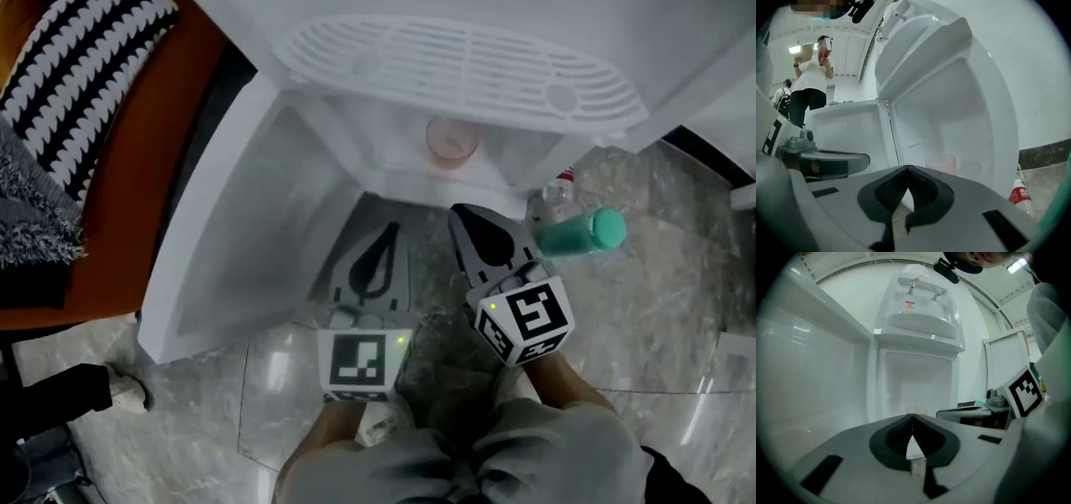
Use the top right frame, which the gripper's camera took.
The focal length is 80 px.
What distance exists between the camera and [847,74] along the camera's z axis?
2.051 meters

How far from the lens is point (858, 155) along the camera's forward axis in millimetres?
104

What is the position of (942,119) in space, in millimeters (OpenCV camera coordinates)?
(116, -24, 306)

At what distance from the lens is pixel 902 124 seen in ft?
0.850

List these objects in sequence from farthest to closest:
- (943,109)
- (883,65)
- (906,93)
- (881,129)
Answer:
(943,109) > (881,129) > (906,93) > (883,65)

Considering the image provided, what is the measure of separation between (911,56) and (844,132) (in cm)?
28.7

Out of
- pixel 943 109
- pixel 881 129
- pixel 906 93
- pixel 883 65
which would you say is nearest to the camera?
pixel 883 65

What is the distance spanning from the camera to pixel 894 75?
16.0cm

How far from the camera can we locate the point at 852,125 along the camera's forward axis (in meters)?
0.227

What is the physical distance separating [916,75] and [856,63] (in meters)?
3.062

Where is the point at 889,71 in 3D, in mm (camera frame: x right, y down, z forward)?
(-58, -131, 165)

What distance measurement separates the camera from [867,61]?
5.438ft

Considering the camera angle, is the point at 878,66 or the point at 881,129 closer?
the point at 878,66

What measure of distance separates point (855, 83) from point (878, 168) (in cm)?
331.1

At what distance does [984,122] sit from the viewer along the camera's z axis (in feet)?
0.648

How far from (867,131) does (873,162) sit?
0.357 ft

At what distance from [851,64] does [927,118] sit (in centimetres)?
310.6

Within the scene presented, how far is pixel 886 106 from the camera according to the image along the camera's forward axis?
25.7 centimetres

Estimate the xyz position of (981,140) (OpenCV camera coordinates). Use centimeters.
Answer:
(21.9, 4.6, 20.9)

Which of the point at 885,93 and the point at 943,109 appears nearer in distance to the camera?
the point at 885,93

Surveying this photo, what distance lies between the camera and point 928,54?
0.117 meters

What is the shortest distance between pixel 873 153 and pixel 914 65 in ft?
0.914

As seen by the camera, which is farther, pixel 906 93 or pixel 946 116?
pixel 946 116
